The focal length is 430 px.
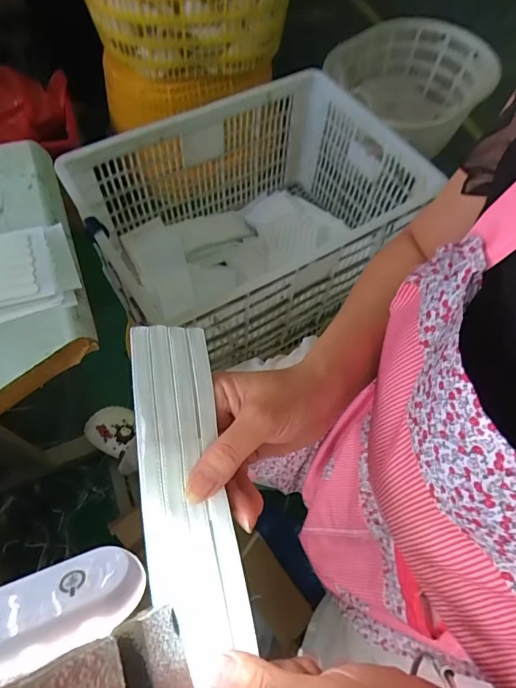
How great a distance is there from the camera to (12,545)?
1.00 meters

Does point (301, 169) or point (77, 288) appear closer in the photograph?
point (77, 288)

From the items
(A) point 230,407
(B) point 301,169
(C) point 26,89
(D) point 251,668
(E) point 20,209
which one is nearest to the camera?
(D) point 251,668

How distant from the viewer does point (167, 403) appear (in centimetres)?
27.6

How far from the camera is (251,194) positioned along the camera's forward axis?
1.12m

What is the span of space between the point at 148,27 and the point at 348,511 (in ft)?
4.11

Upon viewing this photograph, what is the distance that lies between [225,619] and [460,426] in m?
0.16

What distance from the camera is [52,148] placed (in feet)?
4.15

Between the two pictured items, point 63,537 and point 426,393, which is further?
point 63,537

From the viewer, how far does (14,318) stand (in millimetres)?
444

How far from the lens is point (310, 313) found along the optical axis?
2.961 ft

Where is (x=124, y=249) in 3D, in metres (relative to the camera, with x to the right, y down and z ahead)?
(-0.294, -0.209, 0.946)

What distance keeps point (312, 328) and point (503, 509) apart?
0.78m

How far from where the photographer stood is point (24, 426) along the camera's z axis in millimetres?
1027

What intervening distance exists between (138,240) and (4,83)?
82.6 centimetres

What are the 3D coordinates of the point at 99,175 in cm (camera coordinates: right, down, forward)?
(-30.9, -32.9, 83.4)

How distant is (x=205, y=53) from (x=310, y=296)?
830 millimetres

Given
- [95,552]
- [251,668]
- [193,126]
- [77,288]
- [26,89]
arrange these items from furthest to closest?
[26,89], [193,126], [77,288], [251,668], [95,552]

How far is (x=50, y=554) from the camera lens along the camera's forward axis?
3.234 ft

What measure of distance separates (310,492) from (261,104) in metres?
0.81

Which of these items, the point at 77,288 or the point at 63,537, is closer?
the point at 77,288

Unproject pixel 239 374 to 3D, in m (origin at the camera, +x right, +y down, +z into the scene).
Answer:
(-0.013, 0.022, 0.302)

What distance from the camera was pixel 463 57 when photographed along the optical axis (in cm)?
199.2
